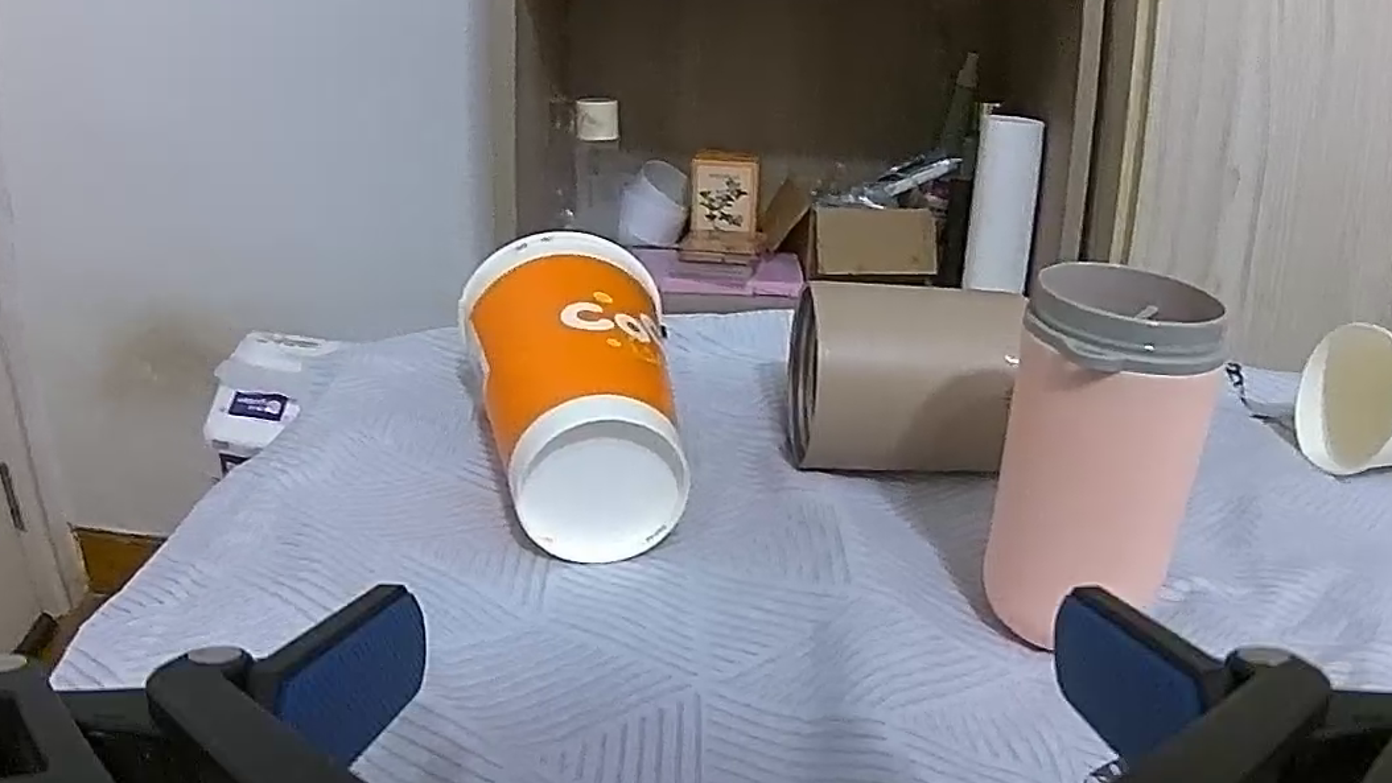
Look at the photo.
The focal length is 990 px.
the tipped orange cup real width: 3 inches.
